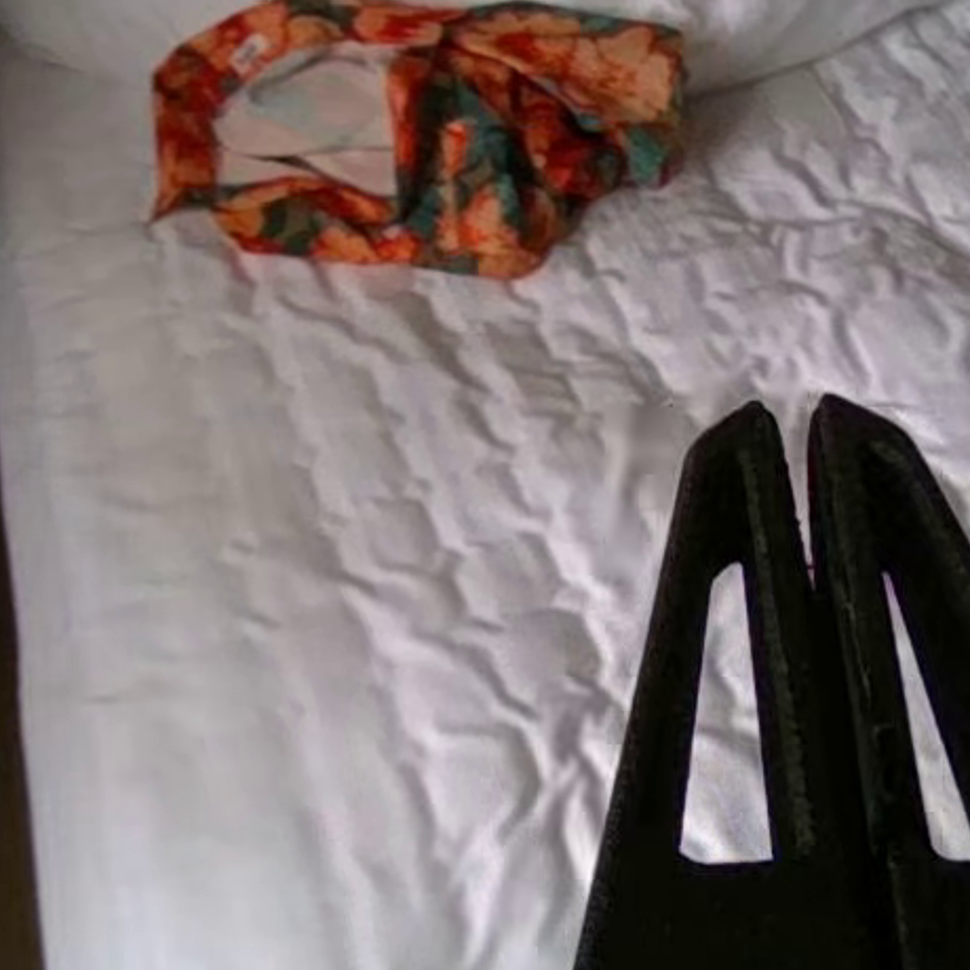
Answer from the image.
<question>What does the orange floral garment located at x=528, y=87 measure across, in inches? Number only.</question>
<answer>7.7</answer>
